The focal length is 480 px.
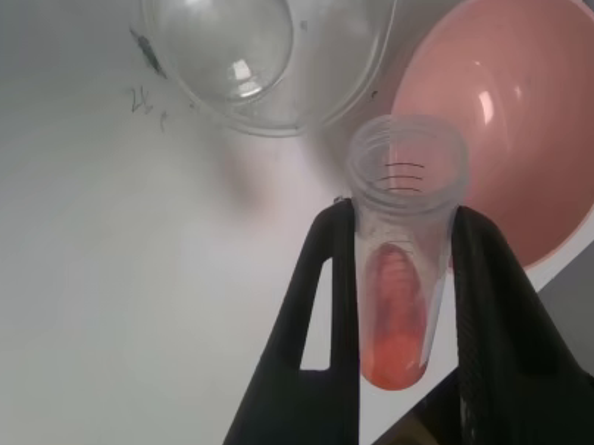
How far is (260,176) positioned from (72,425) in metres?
0.180

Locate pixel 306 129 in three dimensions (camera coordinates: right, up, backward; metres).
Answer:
(0.006, 0.053, -0.278)

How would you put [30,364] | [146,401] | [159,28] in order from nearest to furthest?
[159,28] < [30,364] < [146,401]

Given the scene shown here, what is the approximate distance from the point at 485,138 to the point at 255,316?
18.5cm

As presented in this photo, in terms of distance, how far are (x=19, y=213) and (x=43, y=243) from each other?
0.057 feet

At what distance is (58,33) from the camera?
233 millimetres

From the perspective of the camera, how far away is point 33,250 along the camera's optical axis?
256 millimetres

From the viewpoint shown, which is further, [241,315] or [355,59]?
[241,315]

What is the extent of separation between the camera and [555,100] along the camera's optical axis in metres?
0.270

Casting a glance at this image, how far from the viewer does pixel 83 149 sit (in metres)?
0.249

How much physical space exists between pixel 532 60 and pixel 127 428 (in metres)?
0.323

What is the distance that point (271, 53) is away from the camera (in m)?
0.259

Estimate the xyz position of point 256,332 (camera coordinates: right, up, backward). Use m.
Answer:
(-0.025, -0.070, -0.306)

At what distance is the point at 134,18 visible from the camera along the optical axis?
0.786 ft

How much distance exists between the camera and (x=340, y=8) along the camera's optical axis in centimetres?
26.3

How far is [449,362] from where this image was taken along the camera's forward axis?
361 mm

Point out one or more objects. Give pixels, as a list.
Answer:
- red tube (399, 268)

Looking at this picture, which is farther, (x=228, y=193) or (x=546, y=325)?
(x=228, y=193)
